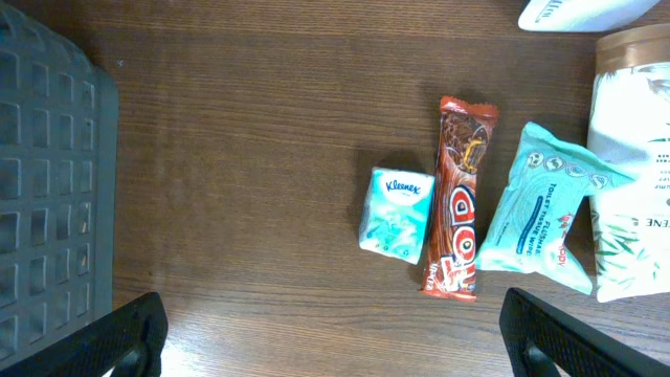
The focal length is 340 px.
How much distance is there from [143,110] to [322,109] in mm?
184

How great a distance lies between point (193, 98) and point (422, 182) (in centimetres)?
23.7

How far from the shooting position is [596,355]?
63mm

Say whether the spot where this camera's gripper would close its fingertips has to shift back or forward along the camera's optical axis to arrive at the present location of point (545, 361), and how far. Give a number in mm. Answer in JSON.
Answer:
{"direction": "back", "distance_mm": 19}

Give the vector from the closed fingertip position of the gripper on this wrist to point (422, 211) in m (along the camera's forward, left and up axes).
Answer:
(0.189, -0.073, 0.016)

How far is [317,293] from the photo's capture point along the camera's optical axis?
33.0 centimetres

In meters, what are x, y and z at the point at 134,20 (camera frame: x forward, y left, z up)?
(0.341, 0.205, 0.171)

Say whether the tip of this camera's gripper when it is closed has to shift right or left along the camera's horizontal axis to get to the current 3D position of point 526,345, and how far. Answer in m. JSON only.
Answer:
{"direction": "right", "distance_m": 0.047}

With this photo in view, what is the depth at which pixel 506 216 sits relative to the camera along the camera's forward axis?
0.929 ft

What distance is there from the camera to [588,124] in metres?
0.30

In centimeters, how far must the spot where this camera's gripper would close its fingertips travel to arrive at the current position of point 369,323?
25.1

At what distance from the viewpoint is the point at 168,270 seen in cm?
34.7

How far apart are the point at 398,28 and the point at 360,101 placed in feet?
0.24

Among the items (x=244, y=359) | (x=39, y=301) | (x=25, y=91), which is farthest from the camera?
(x=244, y=359)

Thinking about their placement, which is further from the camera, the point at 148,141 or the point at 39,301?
the point at 148,141

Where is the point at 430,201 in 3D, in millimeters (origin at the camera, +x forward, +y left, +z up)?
(289, -80, -10)

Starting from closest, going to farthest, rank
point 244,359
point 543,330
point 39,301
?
point 543,330, point 39,301, point 244,359

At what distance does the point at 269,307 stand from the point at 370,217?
138mm

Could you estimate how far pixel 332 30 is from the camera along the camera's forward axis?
0.32m

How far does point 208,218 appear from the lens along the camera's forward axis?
0.34 m

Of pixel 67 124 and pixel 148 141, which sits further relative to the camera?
pixel 148 141

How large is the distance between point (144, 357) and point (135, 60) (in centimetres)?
34.6

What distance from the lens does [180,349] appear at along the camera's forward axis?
34.9 cm

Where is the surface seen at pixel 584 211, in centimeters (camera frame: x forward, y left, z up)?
(30.1, -22.2, -1.9)

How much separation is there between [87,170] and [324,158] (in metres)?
0.21

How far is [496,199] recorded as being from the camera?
308 mm

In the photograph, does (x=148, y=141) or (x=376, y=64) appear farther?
(x=148, y=141)
